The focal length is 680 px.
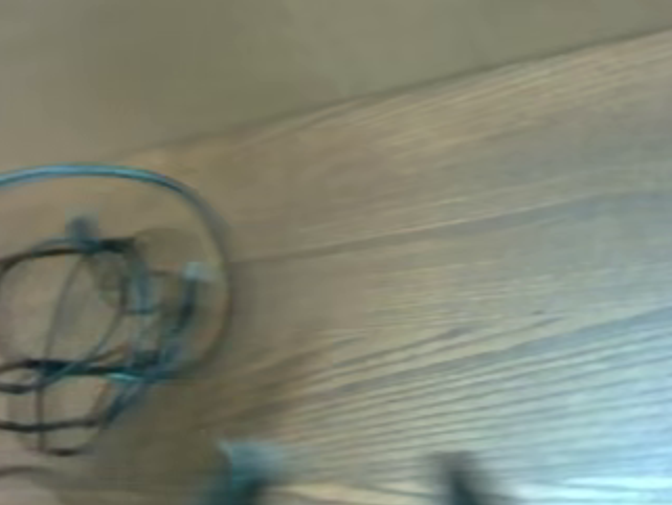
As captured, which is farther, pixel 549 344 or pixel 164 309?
pixel 164 309

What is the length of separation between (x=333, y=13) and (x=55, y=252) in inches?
17.08

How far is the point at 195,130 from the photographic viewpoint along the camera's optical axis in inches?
30.16

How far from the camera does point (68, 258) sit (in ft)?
2.567

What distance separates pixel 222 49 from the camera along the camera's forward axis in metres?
0.647

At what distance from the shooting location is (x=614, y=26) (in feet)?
1.923

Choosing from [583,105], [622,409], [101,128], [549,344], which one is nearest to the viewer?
[622,409]

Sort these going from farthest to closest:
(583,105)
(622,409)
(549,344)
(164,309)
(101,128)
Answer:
(101,128) → (164,309) → (583,105) → (549,344) → (622,409)

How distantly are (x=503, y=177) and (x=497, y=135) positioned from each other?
45 mm

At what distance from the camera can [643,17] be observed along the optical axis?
0.574 m

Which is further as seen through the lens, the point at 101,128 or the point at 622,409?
the point at 101,128

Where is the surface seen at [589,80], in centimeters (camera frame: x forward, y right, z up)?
(59.4, 22.7, 15.4)

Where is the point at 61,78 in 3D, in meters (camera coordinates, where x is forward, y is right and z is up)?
(0.701, -0.281, 0.179)

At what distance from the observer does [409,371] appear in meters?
0.558

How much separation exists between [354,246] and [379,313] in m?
0.073

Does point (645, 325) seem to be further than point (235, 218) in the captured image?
No

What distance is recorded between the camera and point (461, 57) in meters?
0.635

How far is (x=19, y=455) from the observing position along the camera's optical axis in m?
0.693

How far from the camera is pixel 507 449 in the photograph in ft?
1.643

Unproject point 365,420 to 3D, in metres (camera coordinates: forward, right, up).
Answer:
(0.557, 0.025, -0.136)

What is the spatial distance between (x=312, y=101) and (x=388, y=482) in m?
0.385

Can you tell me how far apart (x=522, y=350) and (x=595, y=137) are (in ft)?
0.646

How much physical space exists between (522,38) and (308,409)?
0.381 meters
